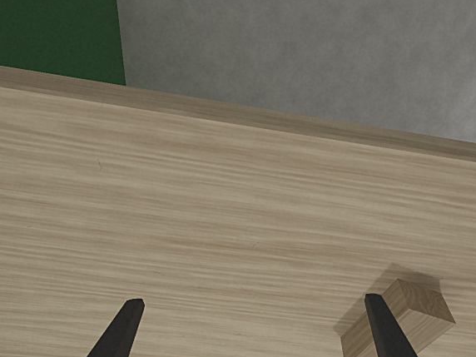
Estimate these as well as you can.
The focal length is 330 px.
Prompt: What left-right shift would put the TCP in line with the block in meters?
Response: The off-center distance of the block from the gripper centerline is 0.112m right.

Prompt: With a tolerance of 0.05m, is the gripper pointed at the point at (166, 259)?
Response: no

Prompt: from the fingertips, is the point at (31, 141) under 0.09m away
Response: no

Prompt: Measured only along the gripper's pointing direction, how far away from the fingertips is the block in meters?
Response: The block lies ahead of the gripper tips, along the gripper axis, by 0.072m.

